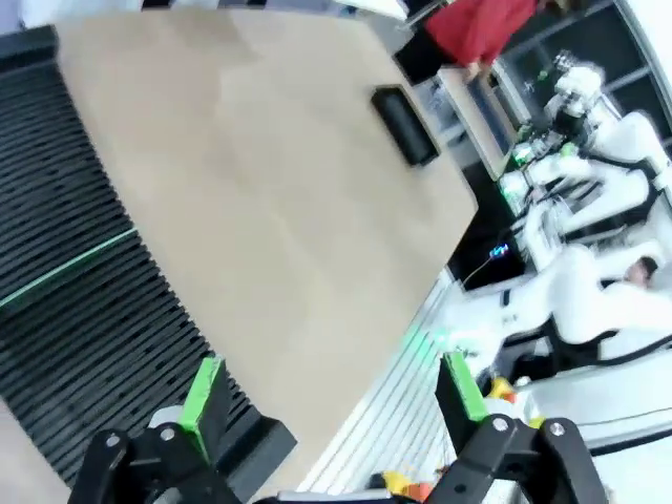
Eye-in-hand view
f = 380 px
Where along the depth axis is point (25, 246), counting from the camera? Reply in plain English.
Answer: The camera is 21.9 centimeters from point (25, 246).
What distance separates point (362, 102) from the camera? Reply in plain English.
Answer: Roughly 70.6 centimeters.
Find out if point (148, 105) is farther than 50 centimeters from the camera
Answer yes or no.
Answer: No
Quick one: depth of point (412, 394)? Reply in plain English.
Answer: It's 77.0 centimeters away.
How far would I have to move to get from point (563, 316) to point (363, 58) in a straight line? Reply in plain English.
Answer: It comes to 73.4 centimeters.
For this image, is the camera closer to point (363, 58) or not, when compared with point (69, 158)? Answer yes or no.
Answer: No
